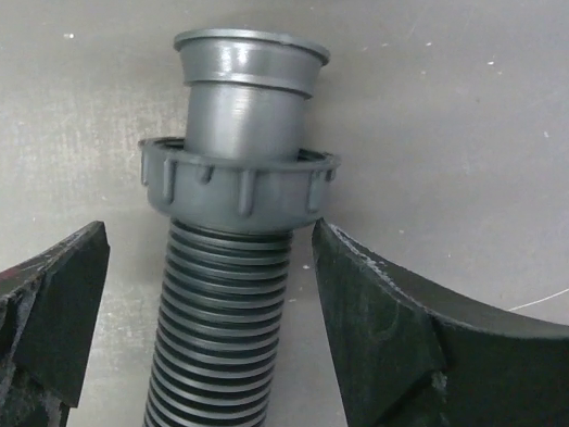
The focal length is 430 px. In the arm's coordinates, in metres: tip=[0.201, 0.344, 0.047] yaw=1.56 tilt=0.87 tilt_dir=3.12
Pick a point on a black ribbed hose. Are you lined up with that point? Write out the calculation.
Black ribbed hose: pixel (224, 286)
Where the gripper would land if it went straight down: (211, 233)
Error right in the picture ~ 0.004 m
Error up in the picture ~ -0.012 m
Picture right, in the arm's axes = (cos(yaw), sin(yaw)) = (cos(1.56), sin(1.56)) = (0.011, 1.000)
Picture up, in the arm's axes = (-sin(yaw), cos(yaw)) = (-1.000, 0.011)
Move = error right * picture right + error up * picture up = 0.004 * (0.011, 1.000) + (-0.012) * (-1.000, 0.011) = (0.012, 0.004) m
Goal = tip + move = (0.201, 0.344) + (0.012, 0.004) = (0.213, 0.348) m
Length of the move = sqrt(0.012**2 + 0.004**2) = 0.013 m
Lined up (within 0.02 m)? 0.013 < 0.02, so yes
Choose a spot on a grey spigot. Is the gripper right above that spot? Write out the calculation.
Grey spigot: pixel (236, 185)
Where the gripper would land if it went straight down: (211, 233)
Error right in the picture ~ 0.007 m
Error up in the picture ~ 0.017 m
Picture right, in the arm's axes = (cos(yaw), sin(yaw)) = (cos(1.56), sin(1.56)) = (0.011, 1.000)
Picture up, in the arm's axes = (-sin(yaw), cos(yaw)) = (-1.000, 0.011)
Move = error right * picture right + error up * picture up = 0.007 * (0.011, 1.000) + 0.017 * (-1.000, 0.011) = (-0.017, 0.007) m
Goal = tip + move = (0.201, 0.344) + (-0.017, 0.007) = (0.184, 0.351) m
Length of the move = sqrt((-0.017)**2 + 0.007**2) = 0.018 m
Lined up (within 0.02 m)? 0.018 < 0.02, so yes
